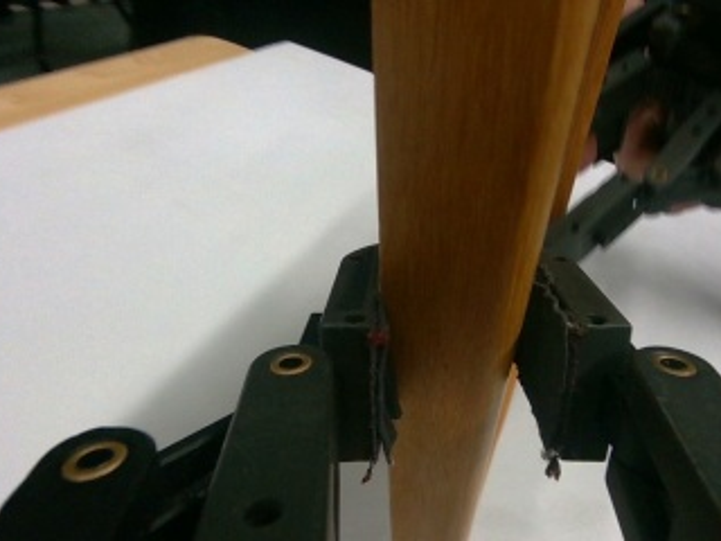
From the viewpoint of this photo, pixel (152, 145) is 0.34 meters away.
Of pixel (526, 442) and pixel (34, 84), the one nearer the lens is pixel (526, 442).
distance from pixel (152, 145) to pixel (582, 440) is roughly 0.33 meters
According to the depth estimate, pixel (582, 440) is 0.08 meters from the camera.
